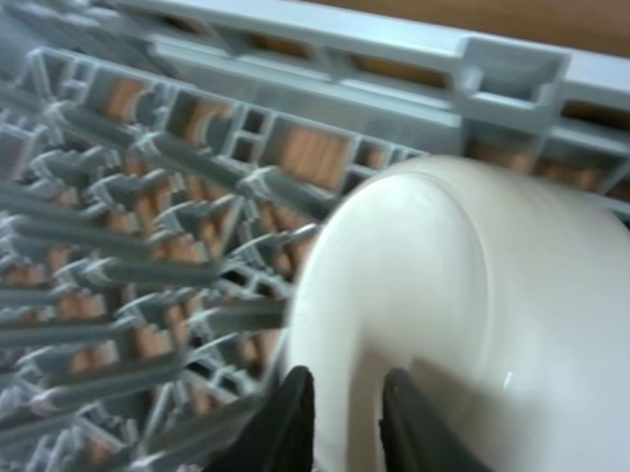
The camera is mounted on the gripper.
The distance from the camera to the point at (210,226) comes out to 24.5 cm.
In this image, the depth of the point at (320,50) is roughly 16.6 cm.
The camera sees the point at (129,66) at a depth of 27.1 cm.
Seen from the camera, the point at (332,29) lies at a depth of 15.1 cm.
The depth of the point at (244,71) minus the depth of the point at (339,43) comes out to 5.5 cm.
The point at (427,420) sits 6.7 cm from the camera.
